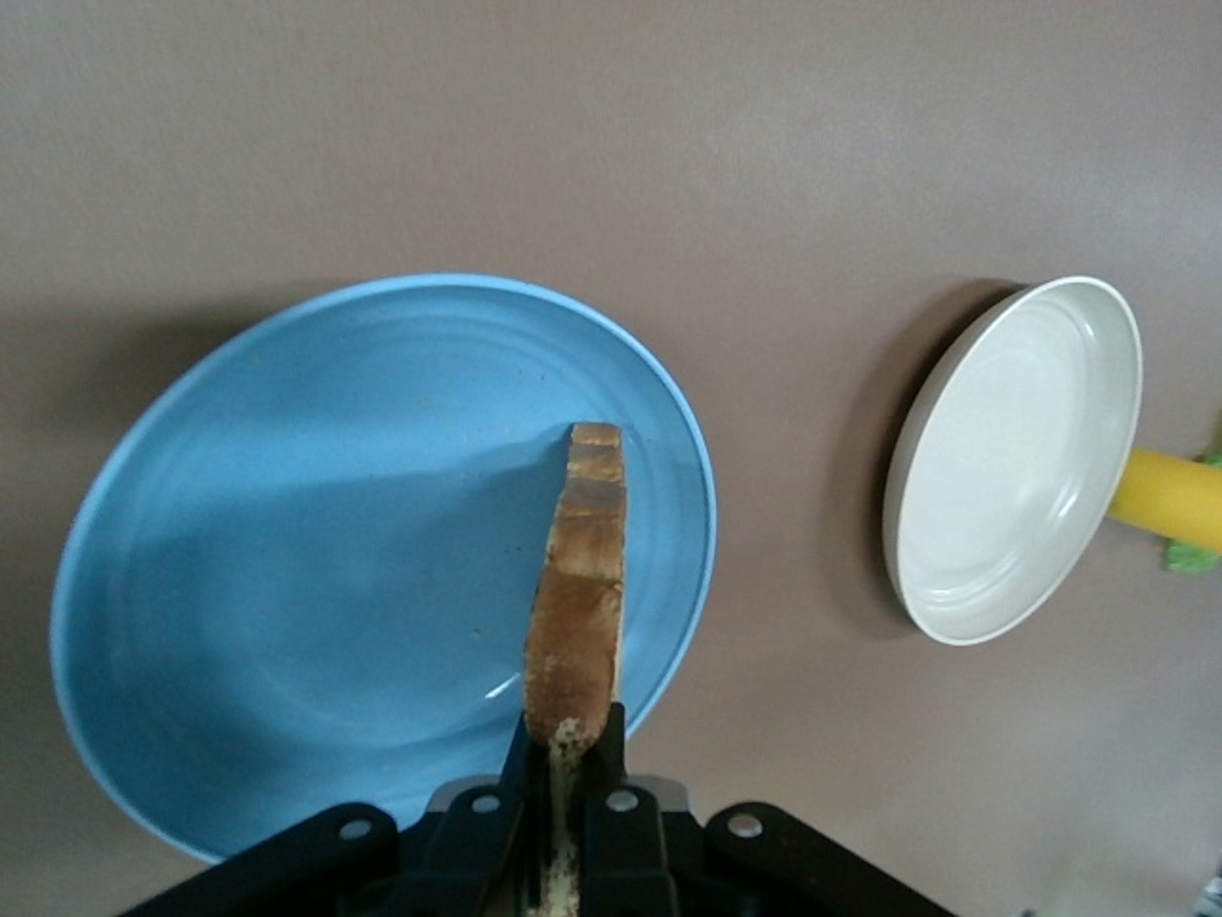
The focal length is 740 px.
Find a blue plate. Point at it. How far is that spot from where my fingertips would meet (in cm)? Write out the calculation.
Where the fingertips would meet: pixel (570, 746), depth ≈ 16.4 cm
Blue plate: pixel (302, 554), depth ≈ 22.3 cm
Forward = object depth - fingertip depth = 22.3 - 16.4 = 5.9 cm
Right of the fingertips ≈ -8.5 cm
Down from the fingertips ≈ -3.6 cm
Distance = √(forward² + right² + down²) = √(5.9² + (-8.5)² + (-3.6)²) = 11.0 cm
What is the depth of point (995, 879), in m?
0.611
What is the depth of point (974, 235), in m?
0.339
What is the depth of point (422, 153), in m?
0.208
